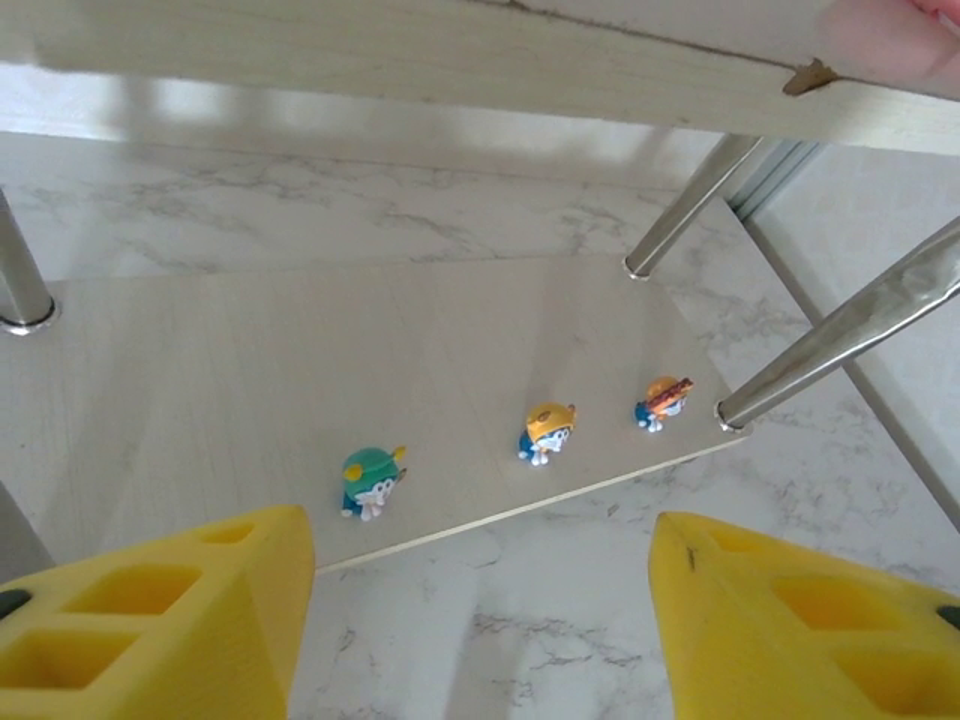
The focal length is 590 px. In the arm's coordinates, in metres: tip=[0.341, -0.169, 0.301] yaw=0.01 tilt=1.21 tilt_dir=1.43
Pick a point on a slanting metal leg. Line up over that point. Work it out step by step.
Slanting metal leg: pixel (921, 281)
Going straight down, the gripper lands at: (297, 709)
Gap right in the image ≈ 0.296 m
Gap up in the image ≈ 0.219 m
Image right, in the arm's axes = (cos(yaw), sin(yaw)) = (cos(0.01), sin(0.01)) = (1.000, 0.010)
Image up, in the arm's axes = (-sin(yaw), cos(yaw)) = (-0.010, 1.000)
Move = gap right * image right + gap up * image up = 0.296 * (1.000, 0.010) + 0.219 * (-0.010, 1.000) = (0.294, 0.222) m
Target = tip + move = (0.341, -0.169) + (0.294, 0.222) = (0.635, 0.053) m
Length of the move = sqrt(0.294^2 + 0.222^2) = 0.368 m
Lined up already (within 0.02 m)? 0.368 >= 0.02, so no
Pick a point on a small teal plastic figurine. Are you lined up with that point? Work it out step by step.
Small teal plastic figurine: pixel (371, 473)
Going straight down, the gripper lands at: (297, 709)
Gap right in the image ≈ 0.011 m
Gap up in the image ≈ 0.099 m
Image right, in the arm's axes = (cos(yaw), sin(yaw)) = (cos(0.01), sin(0.01)) = (1.000, 0.010)
Image up, in the arm's axes = (-sin(yaw), cos(yaw)) = (-0.010, 1.000)
Move = gap right * image right + gap up * image up = 0.011 * (1.000, 0.010) + 0.099 * (-0.010, 1.000) = (0.010, 0.099) m
Target = tip + move = (0.341, -0.169) + (0.010, 0.099) = (0.351, -0.070) m
Length of the move = sqrt(0.010^2 + 0.099^2) = 0.100 m
Lined up (within 0.02 m)? 0.100 >= 0.02, so no
